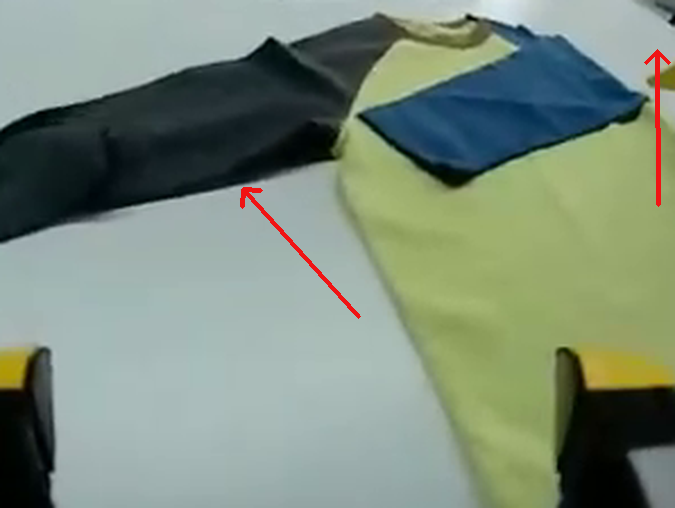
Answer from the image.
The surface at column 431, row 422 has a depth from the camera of 0.202 m.
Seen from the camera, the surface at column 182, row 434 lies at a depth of 0.183 m.
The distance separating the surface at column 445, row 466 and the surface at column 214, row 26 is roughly 0.415 m.
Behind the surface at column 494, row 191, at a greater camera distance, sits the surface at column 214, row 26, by 0.110 m.
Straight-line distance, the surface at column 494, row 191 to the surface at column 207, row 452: 0.231 m.
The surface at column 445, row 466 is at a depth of 0.189 m.
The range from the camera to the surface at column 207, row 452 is 0.180 m.
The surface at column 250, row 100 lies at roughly 0.328 m from the camera.
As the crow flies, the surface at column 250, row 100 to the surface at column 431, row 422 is 0.247 m.
